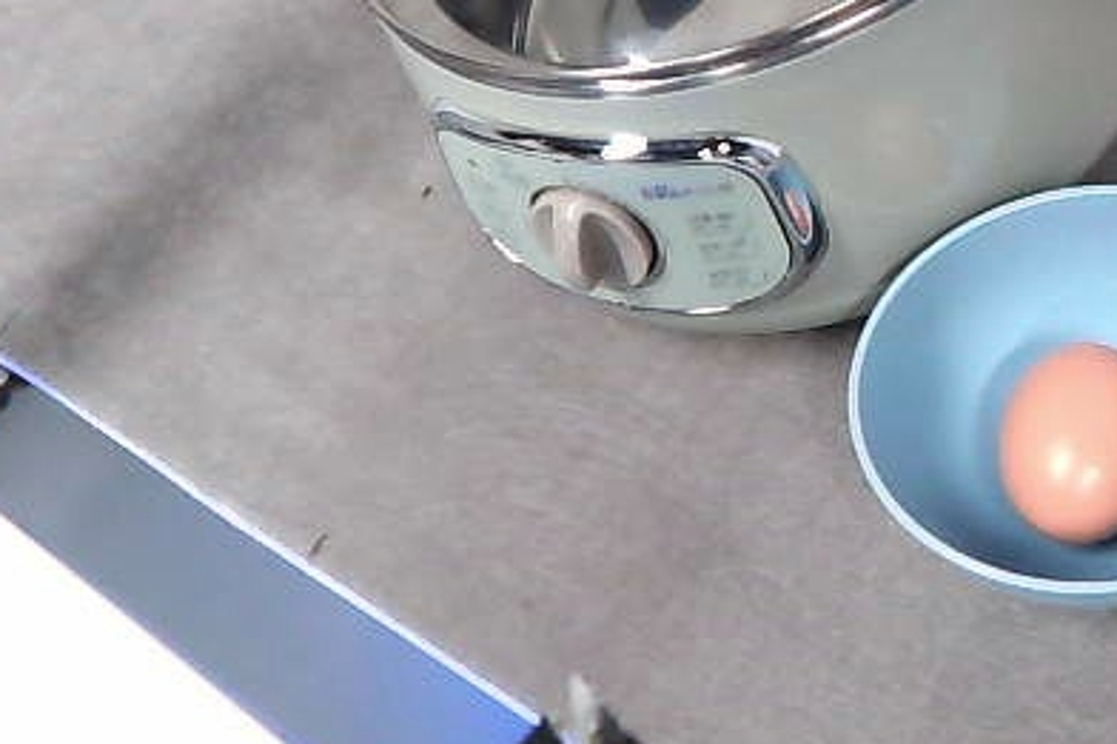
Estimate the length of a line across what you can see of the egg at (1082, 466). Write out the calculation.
True size: about 5.6 cm
Opposite edges: (1082, 343), (1082, 543)
Size in the image = 543 - 343 = 200 px
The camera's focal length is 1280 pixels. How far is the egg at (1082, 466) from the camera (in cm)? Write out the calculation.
Depth = focal length * true size / size in the image = 1280 * 5.6 / 200 = 35.8 cm
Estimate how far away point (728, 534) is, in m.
0.415
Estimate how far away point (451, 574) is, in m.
0.445
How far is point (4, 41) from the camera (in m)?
0.680
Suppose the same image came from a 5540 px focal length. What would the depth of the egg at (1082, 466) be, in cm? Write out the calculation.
Depth = focal length * true size / size in the image = 5540 * 5.6 / 200 = 155.1 cm
